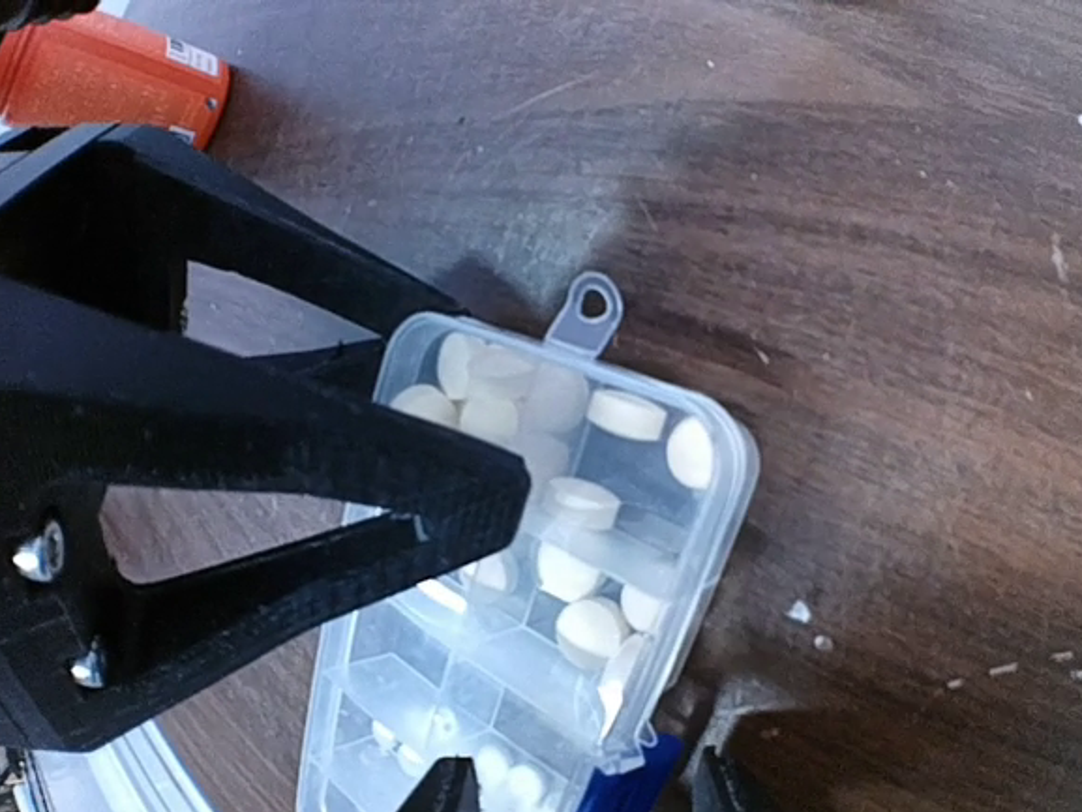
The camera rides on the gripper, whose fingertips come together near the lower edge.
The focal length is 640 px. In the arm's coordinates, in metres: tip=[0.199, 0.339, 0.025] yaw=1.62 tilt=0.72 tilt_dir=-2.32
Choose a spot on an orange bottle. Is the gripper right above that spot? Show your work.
Orange bottle: pixel (94, 66)
Going straight down, the gripper lands at: (587, 786)
Offset right in the image ≈ -0.166 m
Offset up in the image ≈ 0.196 m
Image right, in the arm's axes = (cos(yaw), sin(yaw)) = (cos(1.62), sin(1.62)) = (-0.049, 0.999)
Image up, in the arm's axes = (-sin(yaw), cos(yaw)) = (-0.999, -0.049)
Move = offset right * image right + offset up * image up = -0.166 * (-0.049, 0.999) + 0.196 * (-0.999, -0.049) = (-0.188, -0.175) m
New position = tip + move = (0.199, 0.339) + (-0.188, -0.175) = (0.011, 0.164) m
Distance to move = sqrt((-0.188)^2 + (-0.175)^2) = 0.257 m
Lined up (within 0.02 m)? 0.257 >= 0.02, so no
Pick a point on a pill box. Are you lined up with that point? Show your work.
Pill box: pixel (469, 664)
Going straight down, the gripper lands at: (587, 786)
Offset right in the image ≈ -0.029 m
Offset up in the image ≈ 0.016 m
Image right, in the arm's axes = (cos(yaw), sin(yaw)) = (cos(1.62), sin(1.62)) = (-0.049, 0.999)
Image up, in the arm's axes = (-sin(yaw), cos(yaw)) = (-0.999, -0.049)
Move = offset right * image right + offset up * image up = -0.029 * (-0.049, 0.999) + 0.016 * (-0.999, -0.049) = (-0.015, -0.030) m
New position = tip + move = (0.199, 0.339) + (-0.015, -0.030) = (0.184, 0.309) m
Distance to move = sqrt((-0.015)^2 + (-0.030)^2) = 0.034 m
Lined up (within 0.02 m)? 0.034 >= 0.02, so no
